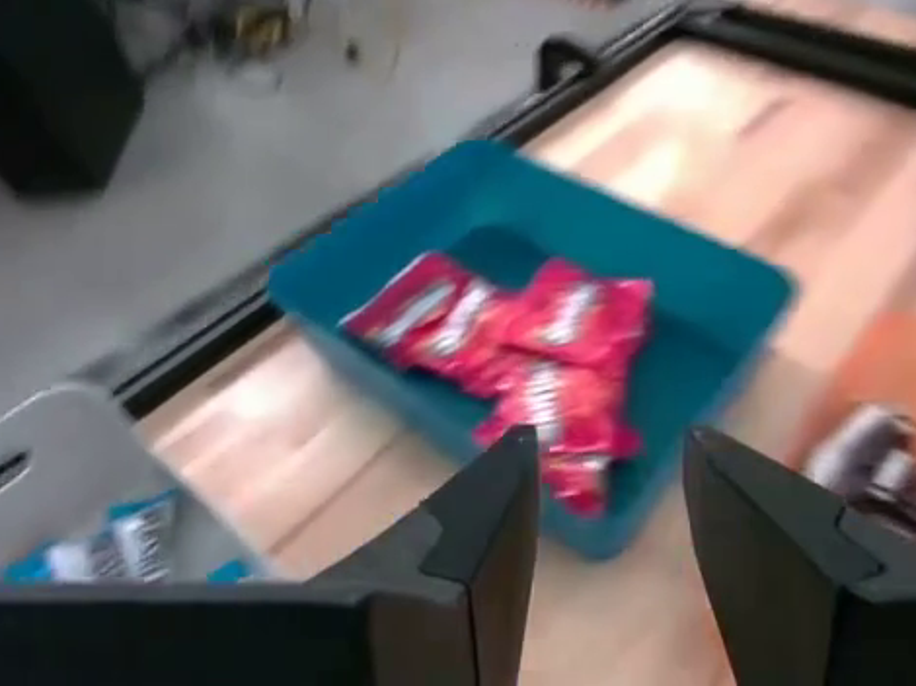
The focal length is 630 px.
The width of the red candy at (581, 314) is 8.4 cm.
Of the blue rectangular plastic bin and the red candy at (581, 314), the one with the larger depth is the blue rectangular plastic bin.
